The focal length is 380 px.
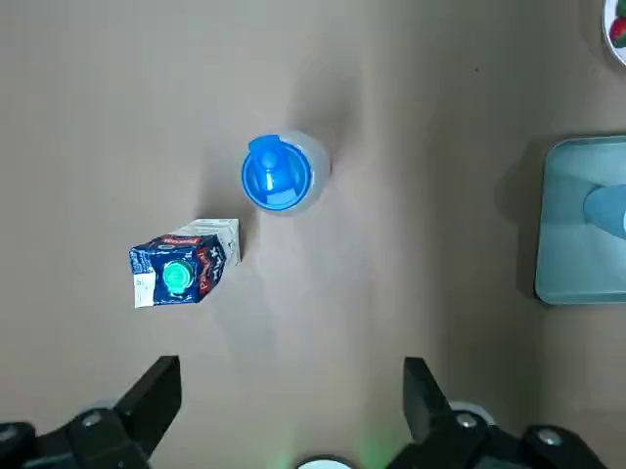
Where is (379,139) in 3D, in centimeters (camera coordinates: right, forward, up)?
(9.5, 56.2, 14.9)

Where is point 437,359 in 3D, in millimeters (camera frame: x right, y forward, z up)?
(207, 637, -201)

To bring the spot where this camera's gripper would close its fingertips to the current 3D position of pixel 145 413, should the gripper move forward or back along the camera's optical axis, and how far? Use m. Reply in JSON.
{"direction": "back", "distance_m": 0.041}

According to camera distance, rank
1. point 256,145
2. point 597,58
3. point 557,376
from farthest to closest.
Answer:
point 557,376
point 597,58
point 256,145

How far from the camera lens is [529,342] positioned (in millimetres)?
622

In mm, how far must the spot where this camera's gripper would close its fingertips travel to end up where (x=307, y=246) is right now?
451

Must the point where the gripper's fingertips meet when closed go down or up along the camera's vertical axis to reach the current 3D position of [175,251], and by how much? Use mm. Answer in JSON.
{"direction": "up", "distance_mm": 37}

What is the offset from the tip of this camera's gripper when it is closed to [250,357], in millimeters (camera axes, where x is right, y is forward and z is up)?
(-102, 499, -152)

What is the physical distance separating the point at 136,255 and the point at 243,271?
0.213 m

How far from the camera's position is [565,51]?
52.1 cm

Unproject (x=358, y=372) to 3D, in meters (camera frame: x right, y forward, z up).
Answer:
(0.075, 0.651, -0.229)

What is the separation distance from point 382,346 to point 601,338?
13.93 inches

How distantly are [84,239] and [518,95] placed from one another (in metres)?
0.708

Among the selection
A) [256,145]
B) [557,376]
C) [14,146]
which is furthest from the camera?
[557,376]

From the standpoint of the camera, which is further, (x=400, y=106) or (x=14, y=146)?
(x=14, y=146)

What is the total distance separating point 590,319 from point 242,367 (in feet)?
1.909

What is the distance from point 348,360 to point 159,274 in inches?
14.20

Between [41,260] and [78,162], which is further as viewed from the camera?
[41,260]

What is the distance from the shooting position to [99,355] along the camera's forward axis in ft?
2.201

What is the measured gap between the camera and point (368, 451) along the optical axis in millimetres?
686

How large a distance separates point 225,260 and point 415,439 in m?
0.430

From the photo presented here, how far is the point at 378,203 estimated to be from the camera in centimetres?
58.4

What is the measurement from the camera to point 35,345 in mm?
674

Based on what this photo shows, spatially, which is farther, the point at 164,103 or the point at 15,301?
the point at 15,301

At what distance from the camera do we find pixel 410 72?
21.21 inches

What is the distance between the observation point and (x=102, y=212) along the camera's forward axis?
2.002 ft

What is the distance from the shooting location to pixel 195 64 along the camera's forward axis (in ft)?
1.810
